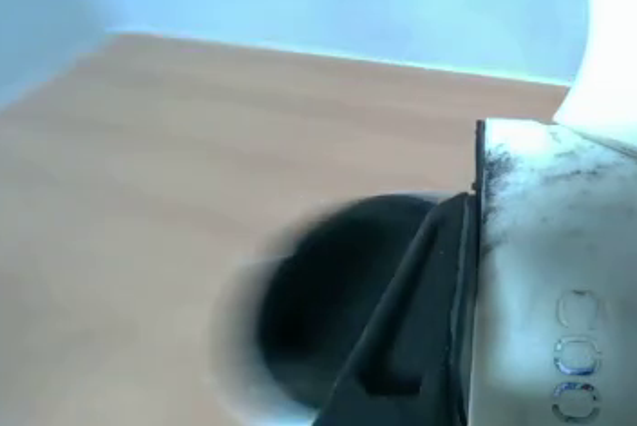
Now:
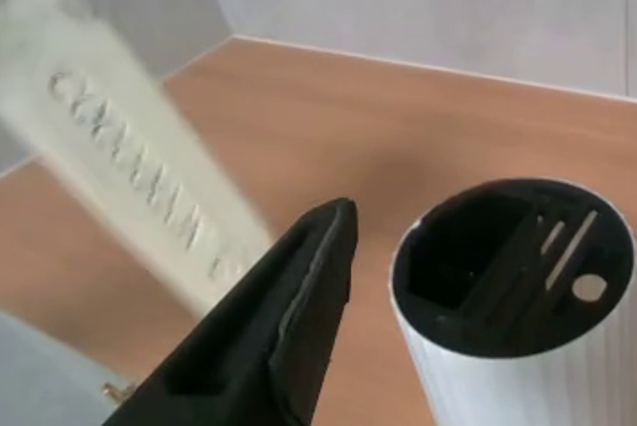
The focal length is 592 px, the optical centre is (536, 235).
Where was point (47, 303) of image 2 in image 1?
out of view
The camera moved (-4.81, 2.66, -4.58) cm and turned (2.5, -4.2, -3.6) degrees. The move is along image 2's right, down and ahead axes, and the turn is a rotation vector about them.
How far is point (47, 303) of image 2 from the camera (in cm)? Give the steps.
Same point in image 1: out of view, so can't triangulate
Depth ≈ 69.4 cm
